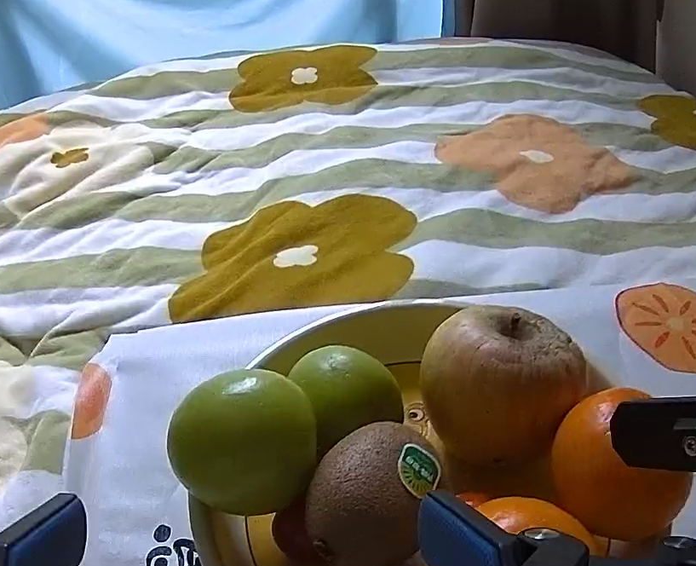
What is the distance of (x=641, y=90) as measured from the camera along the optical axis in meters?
1.125

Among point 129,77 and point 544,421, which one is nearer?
point 544,421

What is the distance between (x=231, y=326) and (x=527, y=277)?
15.82 inches

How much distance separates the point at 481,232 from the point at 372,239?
0.130 meters

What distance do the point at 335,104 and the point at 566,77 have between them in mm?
460

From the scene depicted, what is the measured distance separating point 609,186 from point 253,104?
59.7 centimetres

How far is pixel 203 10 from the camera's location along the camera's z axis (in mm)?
1409

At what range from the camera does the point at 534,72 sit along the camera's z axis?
44.44 inches

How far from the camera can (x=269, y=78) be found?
3.687 ft

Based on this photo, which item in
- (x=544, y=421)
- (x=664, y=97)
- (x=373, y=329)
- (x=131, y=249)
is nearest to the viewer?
(x=544, y=421)

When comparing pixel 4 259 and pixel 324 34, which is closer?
pixel 4 259

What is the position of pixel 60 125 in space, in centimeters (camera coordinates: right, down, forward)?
(-49.0, -28.8, 100.9)

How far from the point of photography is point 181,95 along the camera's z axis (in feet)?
3.642

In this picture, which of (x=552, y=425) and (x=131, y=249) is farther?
(x=131, y=249)

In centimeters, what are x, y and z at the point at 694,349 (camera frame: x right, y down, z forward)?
(21.0, 3.3, 33.9)

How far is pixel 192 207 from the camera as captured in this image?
0.832 meters

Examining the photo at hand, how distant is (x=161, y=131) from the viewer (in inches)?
39.43

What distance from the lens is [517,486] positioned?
0.257 metres

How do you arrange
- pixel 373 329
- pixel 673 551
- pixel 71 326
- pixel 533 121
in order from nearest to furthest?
1. pixel 673 551
2. pixel 373 329
3. pixel 71 326
4. pixel 533 121

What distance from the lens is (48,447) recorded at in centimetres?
50.3

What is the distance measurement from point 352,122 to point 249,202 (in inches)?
10.23

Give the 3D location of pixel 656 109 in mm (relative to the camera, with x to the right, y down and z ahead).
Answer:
(574, -329, 1045)

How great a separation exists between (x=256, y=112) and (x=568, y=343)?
0.879m
